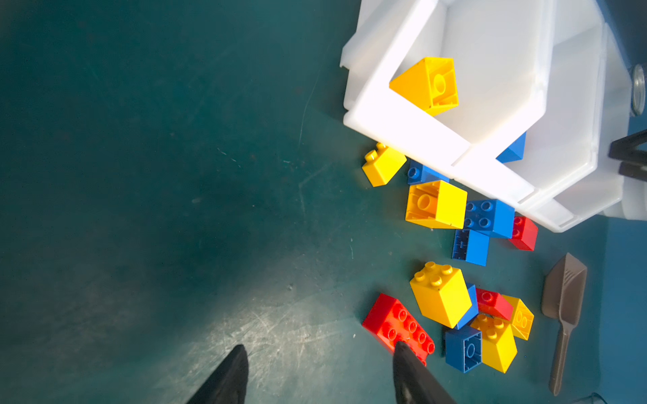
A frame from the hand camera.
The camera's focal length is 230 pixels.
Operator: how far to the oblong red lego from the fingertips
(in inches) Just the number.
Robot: 4
